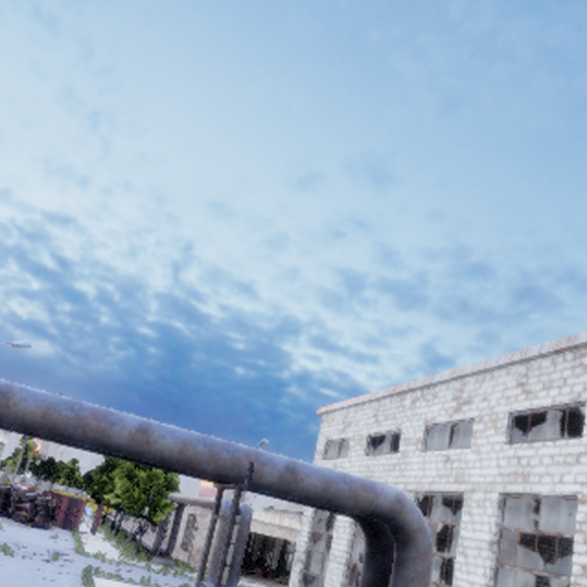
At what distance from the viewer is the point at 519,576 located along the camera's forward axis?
33244 mm

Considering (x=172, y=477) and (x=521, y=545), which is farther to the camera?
(x=172, y=477)

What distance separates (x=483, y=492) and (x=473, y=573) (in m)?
2.47

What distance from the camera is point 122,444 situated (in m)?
7.56

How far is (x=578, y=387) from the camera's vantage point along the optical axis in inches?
652

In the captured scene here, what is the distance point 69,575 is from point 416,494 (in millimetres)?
17779

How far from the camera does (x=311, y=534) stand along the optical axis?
93.9ft

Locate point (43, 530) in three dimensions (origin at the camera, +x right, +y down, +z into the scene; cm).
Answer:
(-2149, 2054, 4648)

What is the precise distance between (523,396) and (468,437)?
11.7 m

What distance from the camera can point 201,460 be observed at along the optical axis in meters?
7.85

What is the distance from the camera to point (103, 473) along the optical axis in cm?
7113

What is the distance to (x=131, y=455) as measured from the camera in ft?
25.2

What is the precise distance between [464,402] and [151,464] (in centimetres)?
1480

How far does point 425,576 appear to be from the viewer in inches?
336

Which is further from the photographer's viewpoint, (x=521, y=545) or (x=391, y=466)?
(x=521, y=545)

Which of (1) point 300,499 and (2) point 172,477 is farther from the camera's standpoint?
(2) point 172,477

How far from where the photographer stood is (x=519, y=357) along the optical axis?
61.5 ft

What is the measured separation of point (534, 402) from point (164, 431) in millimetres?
13470

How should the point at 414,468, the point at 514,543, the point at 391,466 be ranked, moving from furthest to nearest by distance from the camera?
the point at 514,543, the point at 391,466, the point at 414,468

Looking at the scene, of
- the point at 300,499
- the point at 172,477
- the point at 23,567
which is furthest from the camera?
the point at 172,477

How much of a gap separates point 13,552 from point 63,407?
26733 millimetres

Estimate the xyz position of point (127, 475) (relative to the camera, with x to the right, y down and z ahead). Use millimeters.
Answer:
(-16619, 18508, 55675)

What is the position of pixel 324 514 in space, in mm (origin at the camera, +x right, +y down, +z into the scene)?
(1595, 11727, 29681)
